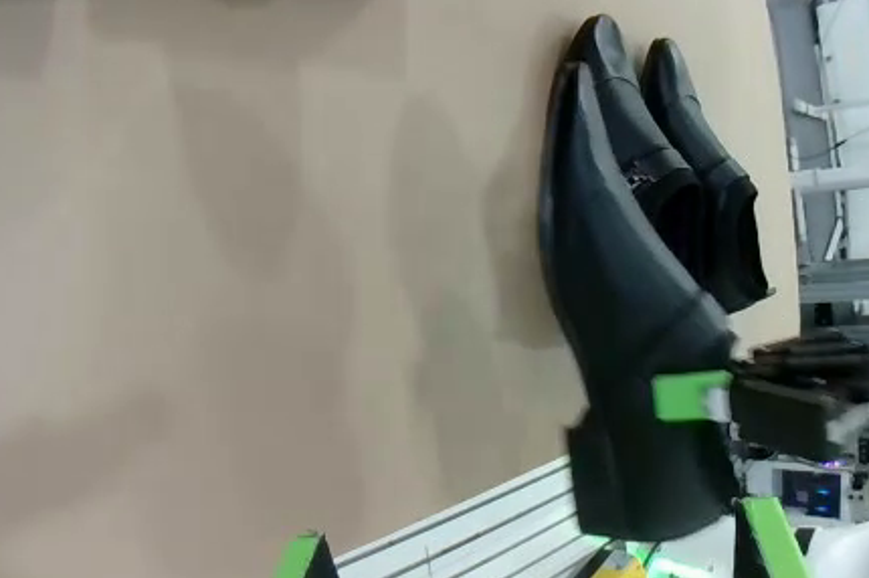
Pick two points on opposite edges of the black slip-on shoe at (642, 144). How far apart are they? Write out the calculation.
Physical size ≈ 21.9 cm
Edge pixels: (582, 26), (700, 258)
Apparent size = √((700 − 582)² + (258 − 26)²) = 260 px
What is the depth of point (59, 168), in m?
0.30
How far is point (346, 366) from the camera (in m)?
0.44
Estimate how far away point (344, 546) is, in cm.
43.2
